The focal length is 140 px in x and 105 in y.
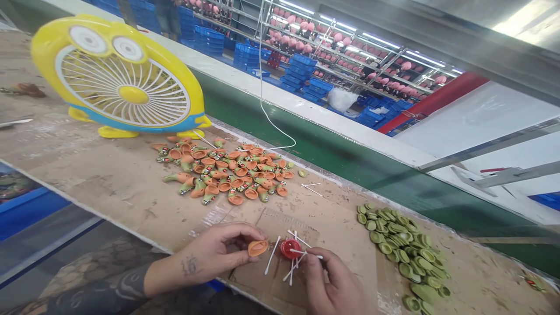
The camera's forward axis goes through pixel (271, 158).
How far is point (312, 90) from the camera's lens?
9.883 feet

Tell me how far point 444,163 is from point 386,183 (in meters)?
0.54

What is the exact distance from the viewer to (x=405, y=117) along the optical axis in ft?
4.90

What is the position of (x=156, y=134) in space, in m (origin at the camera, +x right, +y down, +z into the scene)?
(-0.334, -0.091, 0.396)

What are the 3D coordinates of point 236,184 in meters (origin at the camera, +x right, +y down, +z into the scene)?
(-0.087, 0.087, 0.343)

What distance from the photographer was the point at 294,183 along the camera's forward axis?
42.0cm

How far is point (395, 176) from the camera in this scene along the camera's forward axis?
659 millimetres

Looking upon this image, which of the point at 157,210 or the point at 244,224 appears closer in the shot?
the point at 244,224

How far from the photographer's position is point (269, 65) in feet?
13.43

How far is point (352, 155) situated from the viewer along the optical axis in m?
0.66

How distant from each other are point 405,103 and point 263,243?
436.2 cm

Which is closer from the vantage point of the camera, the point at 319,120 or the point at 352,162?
the point at 352,162

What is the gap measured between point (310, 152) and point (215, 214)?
0.44 metres

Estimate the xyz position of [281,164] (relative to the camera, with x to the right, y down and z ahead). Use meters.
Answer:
(0.033, 0.024, 0.431)

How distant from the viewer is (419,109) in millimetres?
1406

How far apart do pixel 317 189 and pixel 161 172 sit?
0.43 m

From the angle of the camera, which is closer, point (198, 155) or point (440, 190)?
point (198, 155)

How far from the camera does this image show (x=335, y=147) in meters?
0.67

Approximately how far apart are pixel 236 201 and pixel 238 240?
9.6 centimetres

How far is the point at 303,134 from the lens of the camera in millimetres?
659

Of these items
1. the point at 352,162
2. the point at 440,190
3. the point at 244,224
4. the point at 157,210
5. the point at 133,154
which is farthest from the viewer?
the point at 440,190

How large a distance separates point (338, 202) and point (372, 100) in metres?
6.28

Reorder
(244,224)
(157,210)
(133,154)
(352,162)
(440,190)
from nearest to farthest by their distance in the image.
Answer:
1. (244,224)
2. (157,210)
3. (133,154)
4. (352,162)
5. (440,190)
